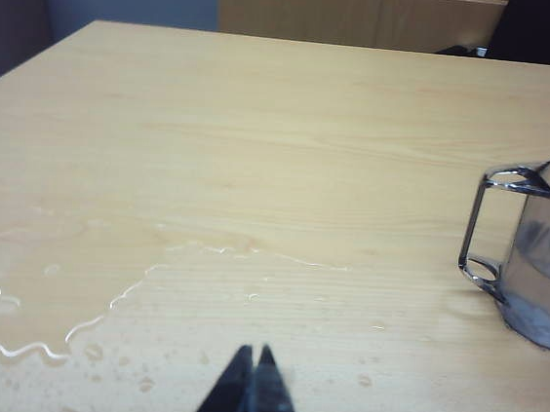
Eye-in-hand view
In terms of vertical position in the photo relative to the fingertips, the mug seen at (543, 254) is further up.
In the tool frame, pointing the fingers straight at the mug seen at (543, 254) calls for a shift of 14.8 cm to the right and 7.9 cm down.
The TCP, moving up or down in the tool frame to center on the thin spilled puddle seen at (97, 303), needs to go 12.2 cm down.
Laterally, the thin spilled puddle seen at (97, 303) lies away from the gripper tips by 12.0 cm to the left.
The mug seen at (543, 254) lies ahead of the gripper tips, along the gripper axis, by 14.1 cm.
